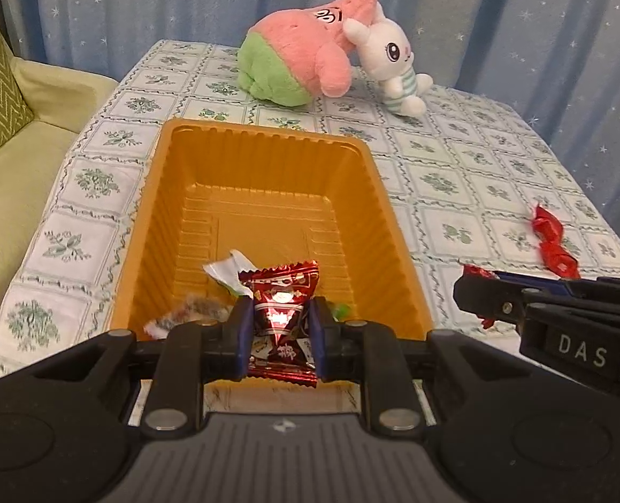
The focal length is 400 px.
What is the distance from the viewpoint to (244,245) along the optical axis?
369mm

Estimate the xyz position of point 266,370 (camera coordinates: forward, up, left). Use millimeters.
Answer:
(141, -44, 16)

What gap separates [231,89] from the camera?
56.7 cm

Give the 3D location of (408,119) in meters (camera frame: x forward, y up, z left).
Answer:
(0.623, 0.216, -0.166)

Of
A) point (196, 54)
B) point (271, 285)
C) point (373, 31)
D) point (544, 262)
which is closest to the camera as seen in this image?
point (271, 285)

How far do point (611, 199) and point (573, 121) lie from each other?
26.2 cm

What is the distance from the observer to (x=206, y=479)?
5.0 centimetres

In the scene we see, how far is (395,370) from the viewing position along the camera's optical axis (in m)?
0.082

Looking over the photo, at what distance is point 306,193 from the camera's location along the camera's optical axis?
435 mm

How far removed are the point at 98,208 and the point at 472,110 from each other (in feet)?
2.311

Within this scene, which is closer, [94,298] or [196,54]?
[94,298]

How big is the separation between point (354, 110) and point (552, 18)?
0.567 m

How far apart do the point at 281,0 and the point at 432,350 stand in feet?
3.142

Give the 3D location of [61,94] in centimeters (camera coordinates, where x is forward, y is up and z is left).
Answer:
(87.7, 41.6, 67.9)

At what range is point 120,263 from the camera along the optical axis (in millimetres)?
320

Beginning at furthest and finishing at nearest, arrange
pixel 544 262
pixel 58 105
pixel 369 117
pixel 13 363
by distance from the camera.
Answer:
1. pixel 58 105
2. pixel 369 117
3. pixel 544 262
4. pixel 13 363

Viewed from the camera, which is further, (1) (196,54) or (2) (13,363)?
(1) (196,54)

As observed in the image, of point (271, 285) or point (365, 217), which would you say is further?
point (365, 217)

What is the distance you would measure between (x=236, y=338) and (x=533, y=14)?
0.952 meters

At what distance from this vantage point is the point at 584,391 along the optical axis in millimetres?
63

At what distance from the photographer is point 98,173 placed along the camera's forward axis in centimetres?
38.1

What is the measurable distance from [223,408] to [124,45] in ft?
3.419

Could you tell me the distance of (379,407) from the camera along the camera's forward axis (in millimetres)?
69
